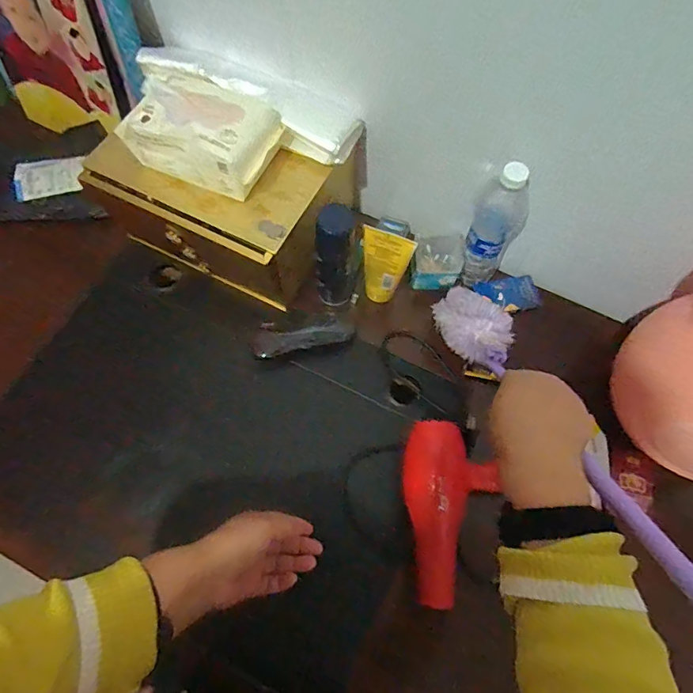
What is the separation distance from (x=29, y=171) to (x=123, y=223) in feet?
0.668

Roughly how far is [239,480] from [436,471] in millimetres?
274

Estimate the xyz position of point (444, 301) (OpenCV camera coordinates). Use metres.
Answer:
(0.148, -0.068, 0.702)

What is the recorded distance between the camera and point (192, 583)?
0.390 m

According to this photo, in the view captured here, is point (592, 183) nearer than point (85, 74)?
No

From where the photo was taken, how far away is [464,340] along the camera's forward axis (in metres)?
0.612

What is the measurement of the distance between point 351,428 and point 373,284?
218 millimetres

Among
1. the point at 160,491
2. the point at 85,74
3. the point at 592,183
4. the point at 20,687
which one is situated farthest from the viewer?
the point at 592,183

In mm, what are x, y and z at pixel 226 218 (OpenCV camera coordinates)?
(-156, -167, 608)

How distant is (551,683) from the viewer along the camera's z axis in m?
0.293

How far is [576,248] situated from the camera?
0.928 meters

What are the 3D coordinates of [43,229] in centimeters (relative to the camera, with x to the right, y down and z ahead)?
(-51.5, -20.0, 79.4)

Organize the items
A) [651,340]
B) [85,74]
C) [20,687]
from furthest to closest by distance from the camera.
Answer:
1. [85,74]
2. [651,340]
3. [20,687]

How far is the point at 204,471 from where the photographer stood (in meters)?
0.656

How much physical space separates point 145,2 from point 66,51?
0.168 meters

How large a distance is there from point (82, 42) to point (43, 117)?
21.1 cm

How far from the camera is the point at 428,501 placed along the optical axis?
22.45 inches

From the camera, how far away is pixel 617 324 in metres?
0.784

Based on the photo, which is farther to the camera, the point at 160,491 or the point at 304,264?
the point at 304,264

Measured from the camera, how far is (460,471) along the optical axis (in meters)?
0.593

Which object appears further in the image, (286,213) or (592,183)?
(592,183)

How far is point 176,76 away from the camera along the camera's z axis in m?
0.594

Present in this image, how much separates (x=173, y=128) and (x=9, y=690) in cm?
54.6
